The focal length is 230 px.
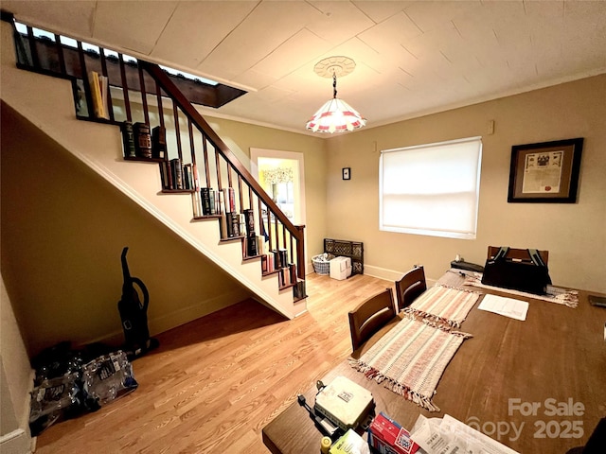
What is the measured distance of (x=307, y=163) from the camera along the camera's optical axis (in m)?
3.74

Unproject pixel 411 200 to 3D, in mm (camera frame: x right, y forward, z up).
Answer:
(1479, 3197, 355)

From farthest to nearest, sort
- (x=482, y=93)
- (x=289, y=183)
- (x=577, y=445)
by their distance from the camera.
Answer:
(x=289, y=183) > (x=482, y=93) > (x=577, y=445)

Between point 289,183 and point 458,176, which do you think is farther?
point 289,183

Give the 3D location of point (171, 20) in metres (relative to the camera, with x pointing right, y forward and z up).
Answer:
(-0.73, 1.30, 1.15)

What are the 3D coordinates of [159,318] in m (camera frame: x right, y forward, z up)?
(-1.48, 2.41, -0.94)

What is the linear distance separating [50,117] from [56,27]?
53cm

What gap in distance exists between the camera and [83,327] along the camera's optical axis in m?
2.04

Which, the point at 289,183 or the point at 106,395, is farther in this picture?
the point at 289,183

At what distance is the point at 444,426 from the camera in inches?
26.5

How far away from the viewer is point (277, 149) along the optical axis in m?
3.32

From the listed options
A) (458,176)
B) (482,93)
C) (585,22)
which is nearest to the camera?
(585,22)

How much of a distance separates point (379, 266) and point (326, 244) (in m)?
0.98

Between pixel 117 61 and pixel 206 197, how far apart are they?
130cm

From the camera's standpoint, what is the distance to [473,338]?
105 cm

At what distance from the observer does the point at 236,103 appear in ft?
8.05

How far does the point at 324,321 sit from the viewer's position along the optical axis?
250 centimetres

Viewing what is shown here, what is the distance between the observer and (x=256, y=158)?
3.07 metres

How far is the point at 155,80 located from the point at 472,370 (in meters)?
2.46

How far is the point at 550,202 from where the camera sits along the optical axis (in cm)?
224

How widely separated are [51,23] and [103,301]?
2.03 m

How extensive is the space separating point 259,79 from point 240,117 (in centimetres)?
99

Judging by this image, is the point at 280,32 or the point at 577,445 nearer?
the point at 577,445
